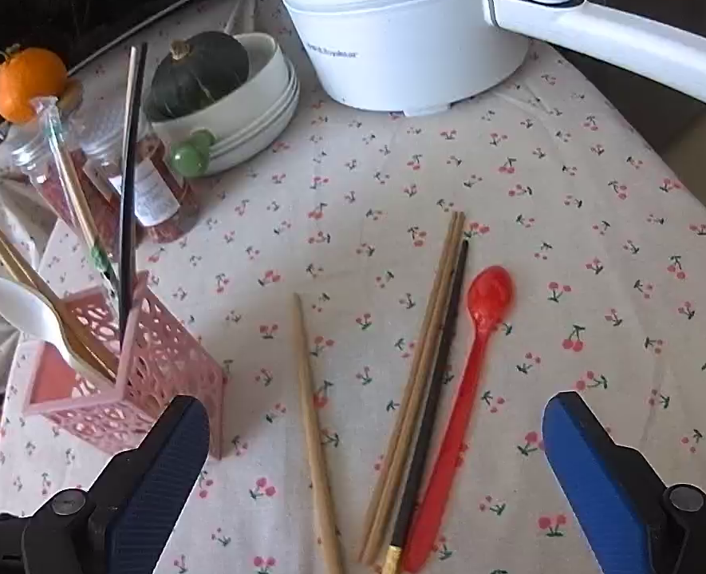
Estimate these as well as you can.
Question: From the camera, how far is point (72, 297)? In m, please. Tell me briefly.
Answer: Somewhere near 0.252 metres.

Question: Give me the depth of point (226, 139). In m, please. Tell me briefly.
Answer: 0.403 metres, roughly.

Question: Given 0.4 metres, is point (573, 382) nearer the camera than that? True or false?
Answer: True.

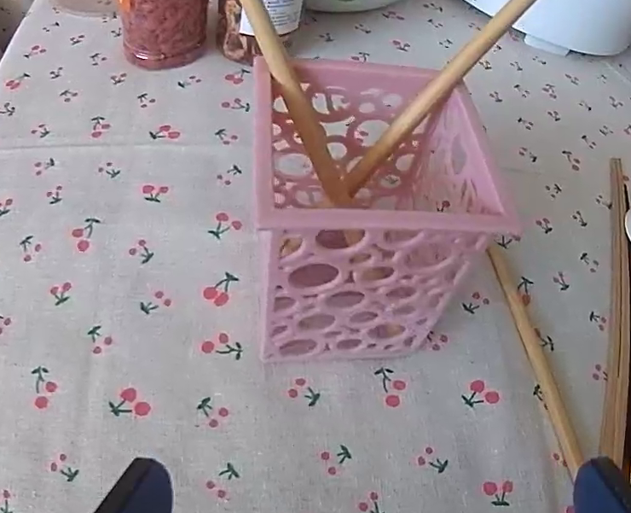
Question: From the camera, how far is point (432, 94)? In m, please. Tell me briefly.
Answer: Somewhere near 0.177 metres.

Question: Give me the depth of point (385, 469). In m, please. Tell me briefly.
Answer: 0.195 metres, roughly.

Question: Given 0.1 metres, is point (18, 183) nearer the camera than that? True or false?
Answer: False.

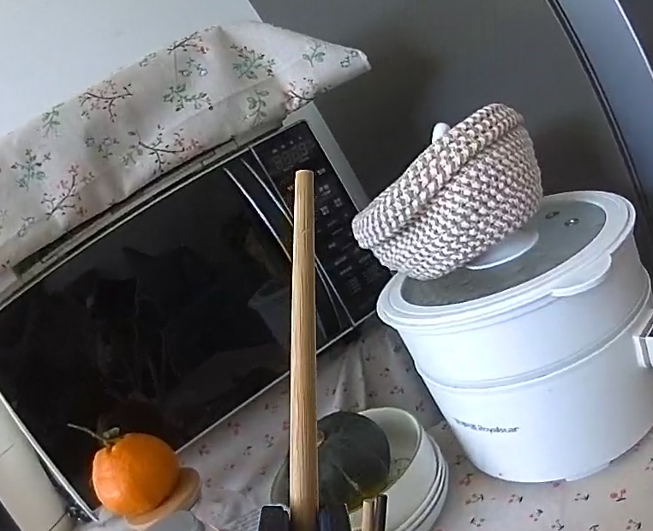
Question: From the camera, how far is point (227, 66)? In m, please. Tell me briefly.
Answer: Somewhere near 0.540 metres.

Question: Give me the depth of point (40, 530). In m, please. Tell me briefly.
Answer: 0.515 metres, roughly.

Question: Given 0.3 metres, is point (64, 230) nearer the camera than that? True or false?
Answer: False.

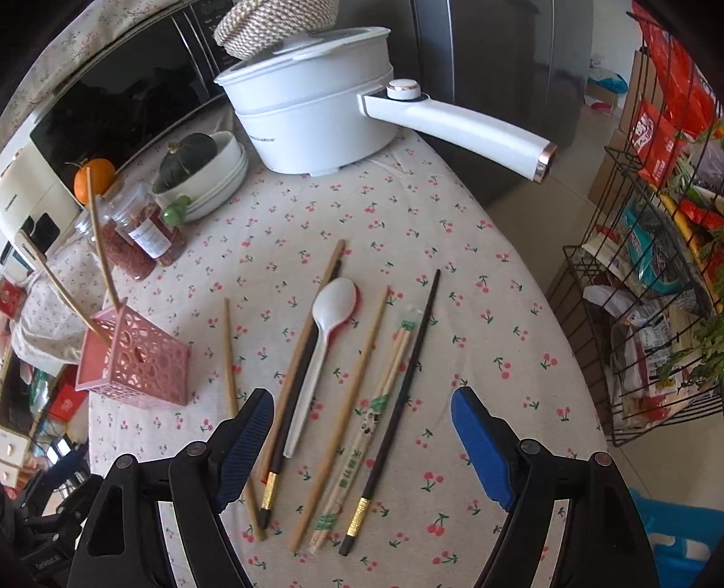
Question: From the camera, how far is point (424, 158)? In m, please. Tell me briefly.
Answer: Somewhere near 0.322 metres.

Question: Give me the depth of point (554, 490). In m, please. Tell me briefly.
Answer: 0.050 metres, roughly.

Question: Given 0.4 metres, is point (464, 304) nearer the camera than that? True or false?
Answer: True.

